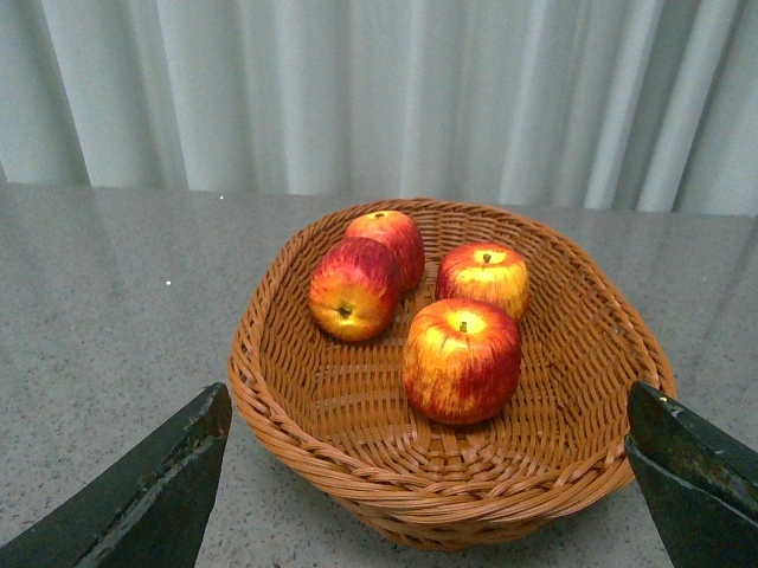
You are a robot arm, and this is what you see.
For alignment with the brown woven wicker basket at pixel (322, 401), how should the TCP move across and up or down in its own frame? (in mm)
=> left 44, down 138
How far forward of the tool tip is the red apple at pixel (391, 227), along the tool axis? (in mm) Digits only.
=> 276
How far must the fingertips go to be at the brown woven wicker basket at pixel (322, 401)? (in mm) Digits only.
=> 204
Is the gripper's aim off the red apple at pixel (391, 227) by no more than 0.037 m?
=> No
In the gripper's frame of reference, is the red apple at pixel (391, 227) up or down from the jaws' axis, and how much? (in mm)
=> down 76
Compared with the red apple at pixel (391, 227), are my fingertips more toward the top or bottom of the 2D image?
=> Bottom
